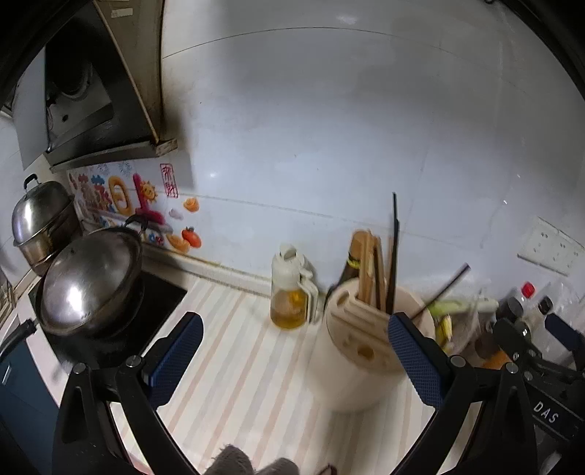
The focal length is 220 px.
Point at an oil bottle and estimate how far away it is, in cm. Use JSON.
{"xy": [291, 289], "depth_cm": 34.9}
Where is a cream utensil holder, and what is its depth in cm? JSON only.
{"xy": [360, 350], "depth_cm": 20.0}
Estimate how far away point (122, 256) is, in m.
0.34
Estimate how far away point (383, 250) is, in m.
0.33
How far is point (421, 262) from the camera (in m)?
0.32
